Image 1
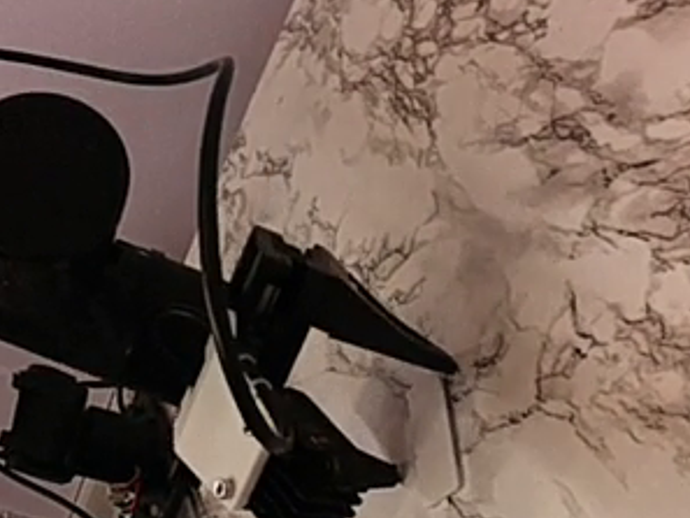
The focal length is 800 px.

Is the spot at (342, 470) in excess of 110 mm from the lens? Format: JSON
{"result": true}
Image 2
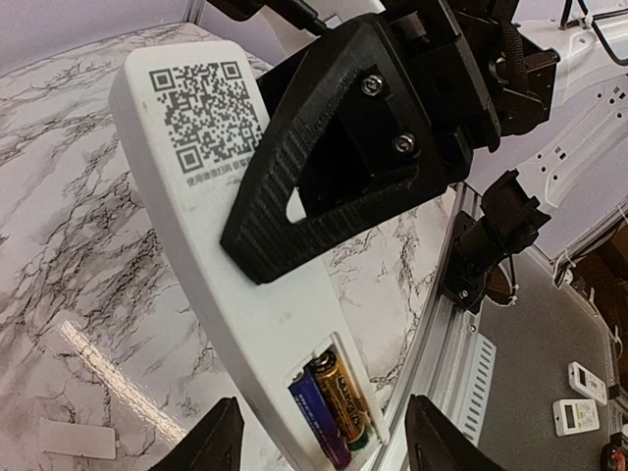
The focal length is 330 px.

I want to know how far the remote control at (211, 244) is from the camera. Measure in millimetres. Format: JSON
{"result_mm": 69}
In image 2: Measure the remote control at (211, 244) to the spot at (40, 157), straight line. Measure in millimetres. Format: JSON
{"result_mm": 374}
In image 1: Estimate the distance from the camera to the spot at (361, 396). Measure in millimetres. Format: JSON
{"result_mm": 412}
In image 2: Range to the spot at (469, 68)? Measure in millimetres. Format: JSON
{"result_mm": 93}
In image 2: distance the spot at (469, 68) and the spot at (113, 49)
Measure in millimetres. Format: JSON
{"result_mm": 618}
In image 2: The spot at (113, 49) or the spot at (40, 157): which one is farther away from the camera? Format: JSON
{"result": "spot at (113, 49)"}
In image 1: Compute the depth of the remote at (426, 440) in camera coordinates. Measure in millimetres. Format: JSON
{"result_mm": 350}
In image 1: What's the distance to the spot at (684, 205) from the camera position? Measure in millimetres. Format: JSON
{"result_mm": 262}
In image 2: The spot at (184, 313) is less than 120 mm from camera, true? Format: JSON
{"result": false}
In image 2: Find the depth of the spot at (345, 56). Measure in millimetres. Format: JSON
{"result_mm": 82}
